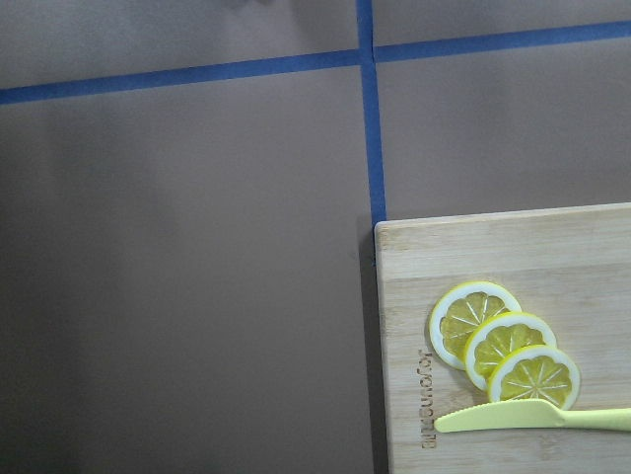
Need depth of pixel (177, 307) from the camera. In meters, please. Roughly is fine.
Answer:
Maybe 0.32 m.
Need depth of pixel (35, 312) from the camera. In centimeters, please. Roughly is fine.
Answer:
I'd say 33 cm.
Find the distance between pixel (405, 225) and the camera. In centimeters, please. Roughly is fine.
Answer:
It's roughly 29 cm from the lens.
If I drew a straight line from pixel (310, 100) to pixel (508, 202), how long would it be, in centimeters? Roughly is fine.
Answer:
The distance is about 15 cm.
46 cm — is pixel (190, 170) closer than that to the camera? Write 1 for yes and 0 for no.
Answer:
1
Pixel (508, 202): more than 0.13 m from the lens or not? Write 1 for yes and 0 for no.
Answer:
1
